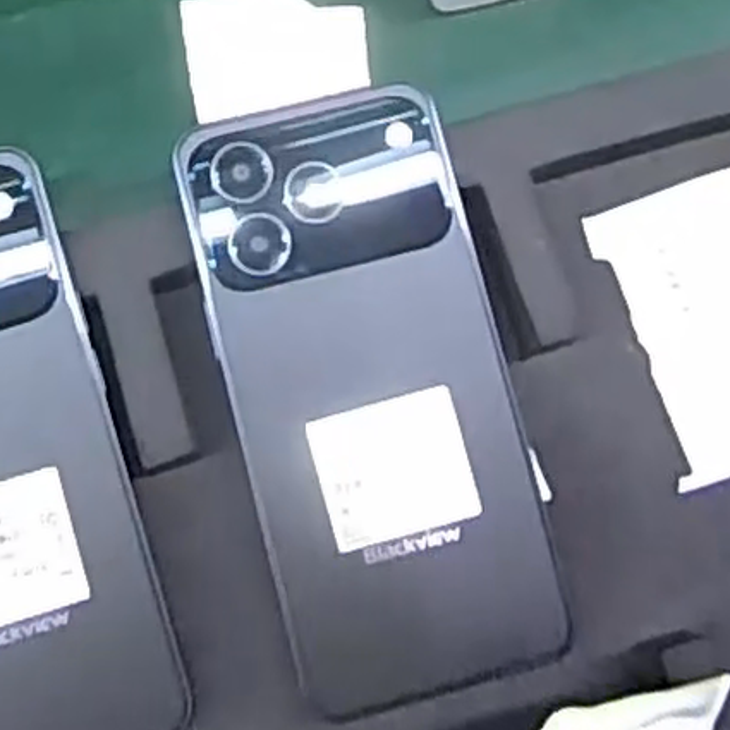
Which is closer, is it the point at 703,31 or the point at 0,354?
the point at 0,354

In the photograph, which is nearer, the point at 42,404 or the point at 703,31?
the point at 42,404

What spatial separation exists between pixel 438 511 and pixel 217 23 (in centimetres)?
16.9

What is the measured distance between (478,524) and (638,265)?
0.094 m

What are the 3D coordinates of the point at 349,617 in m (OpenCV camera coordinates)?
(-0.005, 0.066, 0.311)

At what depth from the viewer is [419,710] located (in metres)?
0.321

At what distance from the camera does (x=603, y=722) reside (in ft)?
0.837

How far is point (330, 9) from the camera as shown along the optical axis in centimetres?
36.0

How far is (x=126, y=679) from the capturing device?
307 mm

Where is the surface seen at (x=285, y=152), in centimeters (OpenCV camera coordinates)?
(-2.2, -5.9, 30.5)

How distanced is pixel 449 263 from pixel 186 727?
14.2cm

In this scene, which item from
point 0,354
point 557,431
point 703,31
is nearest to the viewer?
point 0,354

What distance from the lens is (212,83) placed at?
0.349 m

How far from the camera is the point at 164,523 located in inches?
12.52

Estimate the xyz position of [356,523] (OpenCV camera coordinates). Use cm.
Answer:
(-0.3, 4.1, 31.2)

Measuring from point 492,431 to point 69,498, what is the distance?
116 mm

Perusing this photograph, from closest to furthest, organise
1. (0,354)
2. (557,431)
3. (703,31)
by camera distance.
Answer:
(0,354)
(557,431)
(703,31)

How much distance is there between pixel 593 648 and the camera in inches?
12.82

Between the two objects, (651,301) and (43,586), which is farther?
(651,301)

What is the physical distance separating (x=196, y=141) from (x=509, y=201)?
0.092m

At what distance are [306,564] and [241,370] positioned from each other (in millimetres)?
54

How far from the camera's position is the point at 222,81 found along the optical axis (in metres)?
0.350

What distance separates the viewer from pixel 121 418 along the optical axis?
11.92 inches
